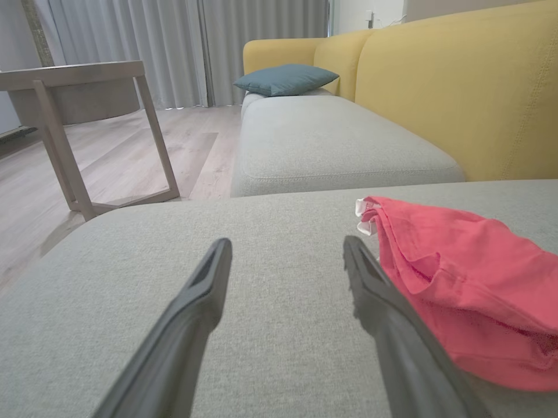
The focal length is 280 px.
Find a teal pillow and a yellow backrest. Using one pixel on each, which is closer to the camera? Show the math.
Teal pillow: at (292, 79), depth ≈ 159.4 cm
Yellow backrest: at (514, 82), depth ≈ 56.5 cm
Comparison: 56.5 < 159.4
Closer: yellow backrest
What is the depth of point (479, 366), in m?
0.164
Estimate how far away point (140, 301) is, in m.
0.265
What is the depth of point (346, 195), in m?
0.451
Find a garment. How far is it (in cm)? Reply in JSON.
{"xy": [493, 294], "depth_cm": 16.2}
